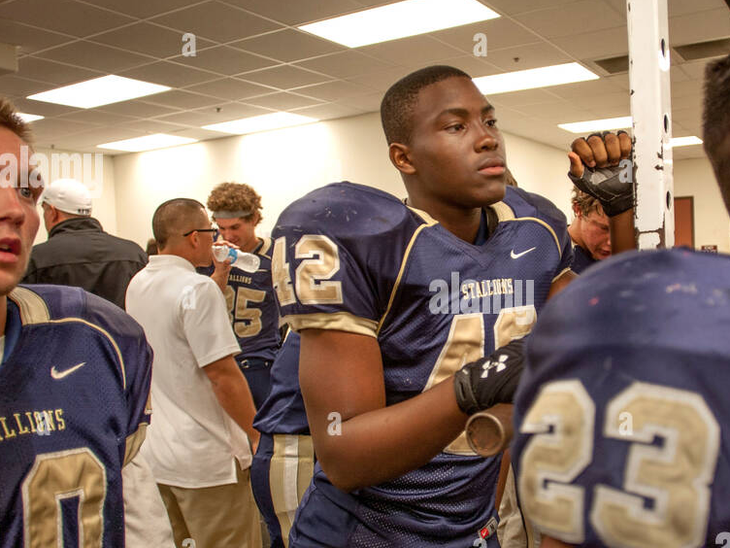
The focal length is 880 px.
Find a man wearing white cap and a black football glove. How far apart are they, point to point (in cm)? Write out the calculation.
Man wearing white cap: pixel (82, 246), depth ≈ 279.0 cm
Black football glove: pixel (609, 186), depth ≈ 137.1 cm
Gap in the image plane ≈ 146.9 cm
Depth gap = 279.0 − 137.1 = 141.9 cm
Straight-line distance = √(gap in the image plane² + depth gap²) = √(146.9² + 141.9²) = 204.2 cm
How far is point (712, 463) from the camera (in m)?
0.695
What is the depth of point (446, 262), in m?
1.398
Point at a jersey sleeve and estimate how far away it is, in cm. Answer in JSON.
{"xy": [681, 433], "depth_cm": 69.5}
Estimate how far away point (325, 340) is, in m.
1.297
